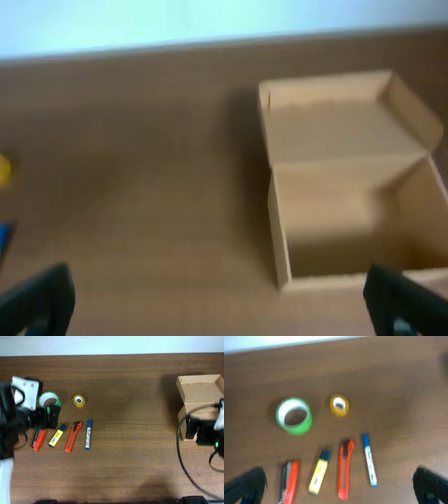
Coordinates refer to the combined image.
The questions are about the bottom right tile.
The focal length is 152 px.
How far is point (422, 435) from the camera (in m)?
0.451
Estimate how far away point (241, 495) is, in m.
0.072
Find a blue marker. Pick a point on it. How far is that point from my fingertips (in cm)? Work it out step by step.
Where the fingertips would meet: at (339, 474), depth ≈ 9.5 cm
Blue marker: at (368, 460), depth ≈ 41.0 cm
Forward = object depth − fingertip depth = 41.0 − 9.5 = 31.5 cm
Right of the fingertips ≈ 7.4 cm
Down from the fingertips ≈ 7.3 cm
Straight-line distance = √(forward² + right² + down²) = √(31.5² + 7.4² + 7.3²) = 33.2 cm
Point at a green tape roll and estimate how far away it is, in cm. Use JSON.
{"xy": [294, 416], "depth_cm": 45.3}
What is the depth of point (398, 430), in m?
0.454
